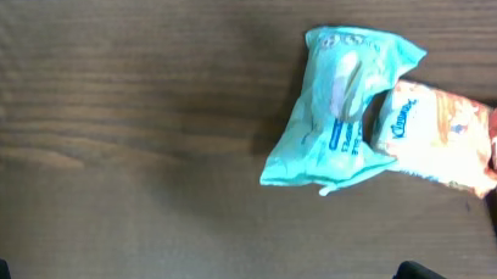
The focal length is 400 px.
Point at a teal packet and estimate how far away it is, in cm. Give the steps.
Position in the image: (361, 57)
Opposite edges: (321, 194), (366, 30)
Apparent size = sqrt((366 - 321)^2 + (194 - 30)^2) = 170 px
True size ≈ 11.0 cm
Depth = focal length * true size / apparent size = 400 * 11.0 / 170 = 25.9 cm
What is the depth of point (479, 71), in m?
0.27
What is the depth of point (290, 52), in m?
0.29
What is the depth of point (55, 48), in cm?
30.7
